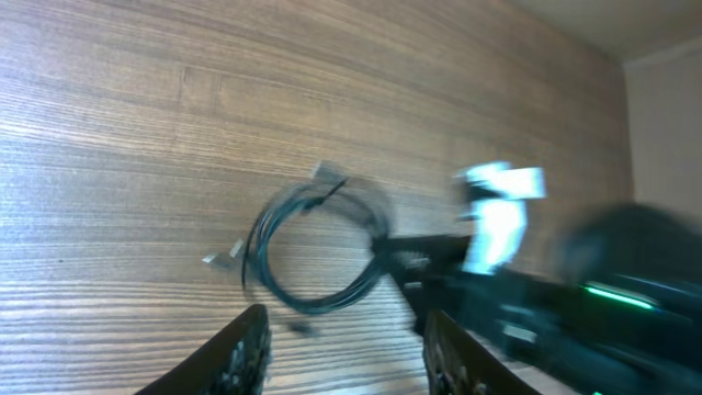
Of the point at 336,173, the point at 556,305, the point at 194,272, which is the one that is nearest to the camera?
the point at 556,305

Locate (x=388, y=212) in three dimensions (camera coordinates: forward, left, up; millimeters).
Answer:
(476, -49, -18)

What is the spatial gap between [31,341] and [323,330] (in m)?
0.26

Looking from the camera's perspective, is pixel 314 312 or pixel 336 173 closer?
pixel 314 312

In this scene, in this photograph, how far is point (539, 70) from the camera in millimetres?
684

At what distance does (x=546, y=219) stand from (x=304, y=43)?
1.694 ft

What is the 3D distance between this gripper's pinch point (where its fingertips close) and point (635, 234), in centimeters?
16.0

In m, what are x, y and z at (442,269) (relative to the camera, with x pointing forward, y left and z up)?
(0.267, -0.068, -0.053)

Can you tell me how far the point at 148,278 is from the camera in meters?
0.33

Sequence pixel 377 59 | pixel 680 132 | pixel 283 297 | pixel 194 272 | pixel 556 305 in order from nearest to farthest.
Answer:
pixel 556 305
pixel 194 272
pixel 283 297
pixel 377 59
pixel 680 132

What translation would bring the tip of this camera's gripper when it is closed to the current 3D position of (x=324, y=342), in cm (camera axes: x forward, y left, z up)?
(31.7, 3.1, -13.4)

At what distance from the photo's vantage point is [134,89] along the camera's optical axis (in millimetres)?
345

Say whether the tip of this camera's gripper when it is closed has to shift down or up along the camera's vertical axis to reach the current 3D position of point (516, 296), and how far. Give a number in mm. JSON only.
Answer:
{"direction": "down", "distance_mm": 31}

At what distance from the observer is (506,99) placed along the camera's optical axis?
0.63m

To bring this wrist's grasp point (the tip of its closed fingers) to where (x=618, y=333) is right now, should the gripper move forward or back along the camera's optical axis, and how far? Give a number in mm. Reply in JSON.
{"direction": "forward", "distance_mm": 79}

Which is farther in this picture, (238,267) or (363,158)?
(363,158)

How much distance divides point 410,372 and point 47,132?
47.5 cm

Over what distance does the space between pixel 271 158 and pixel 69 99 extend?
191 millimetres

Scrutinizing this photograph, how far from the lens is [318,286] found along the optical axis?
416mm

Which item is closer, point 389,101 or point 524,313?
point 524,313

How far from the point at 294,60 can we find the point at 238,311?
296 millimetres

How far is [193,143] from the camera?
36.6 cm

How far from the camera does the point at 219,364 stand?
6.2 centimetres

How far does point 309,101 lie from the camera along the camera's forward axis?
1.432 feet

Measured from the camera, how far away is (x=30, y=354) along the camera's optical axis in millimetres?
288

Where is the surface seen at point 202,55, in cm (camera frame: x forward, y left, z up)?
(38.0, 16.1, 15.4)

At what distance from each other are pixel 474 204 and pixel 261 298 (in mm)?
248
